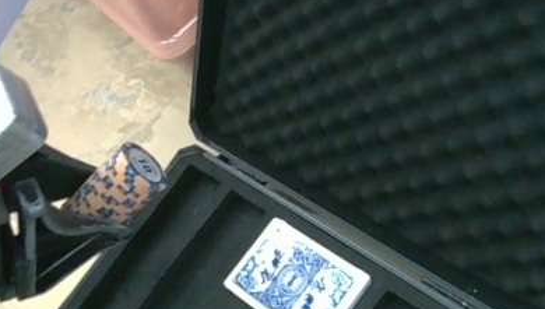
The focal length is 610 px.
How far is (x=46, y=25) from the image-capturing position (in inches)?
30.61

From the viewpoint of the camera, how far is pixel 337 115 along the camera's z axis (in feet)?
1.48

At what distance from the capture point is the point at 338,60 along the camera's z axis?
436 millimetres

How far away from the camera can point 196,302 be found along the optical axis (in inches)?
18.85

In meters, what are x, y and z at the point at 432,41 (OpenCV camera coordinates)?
(0.097, -0.068, 0.386)

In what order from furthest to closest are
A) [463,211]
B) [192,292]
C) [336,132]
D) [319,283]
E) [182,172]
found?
[182,172] > [192,292] > [336,132] > [319,283] > [463,211]

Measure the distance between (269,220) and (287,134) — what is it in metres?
0.07

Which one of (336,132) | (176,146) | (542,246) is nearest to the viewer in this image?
(542,246)

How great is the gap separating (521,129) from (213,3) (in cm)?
24.9

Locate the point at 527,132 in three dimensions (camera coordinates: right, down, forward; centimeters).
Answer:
(14.7, -1.2, 36.1)

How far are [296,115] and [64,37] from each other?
1.330 feet

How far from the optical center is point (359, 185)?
1.473ft

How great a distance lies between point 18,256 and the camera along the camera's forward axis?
0.33 metres

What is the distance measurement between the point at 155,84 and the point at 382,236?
13.16 inches

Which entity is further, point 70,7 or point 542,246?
point 70,7

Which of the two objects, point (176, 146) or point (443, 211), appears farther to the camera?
point (176, 146)

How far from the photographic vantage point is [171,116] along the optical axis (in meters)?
0.63

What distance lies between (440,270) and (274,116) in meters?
0.18

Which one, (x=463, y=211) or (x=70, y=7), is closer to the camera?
(x=463, y=211)

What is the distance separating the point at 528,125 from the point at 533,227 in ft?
0.20

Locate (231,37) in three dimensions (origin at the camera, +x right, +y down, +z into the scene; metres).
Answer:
(-0.034, -0.093, 0.500)

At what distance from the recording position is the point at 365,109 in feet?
1.41

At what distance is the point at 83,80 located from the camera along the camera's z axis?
2.314ft
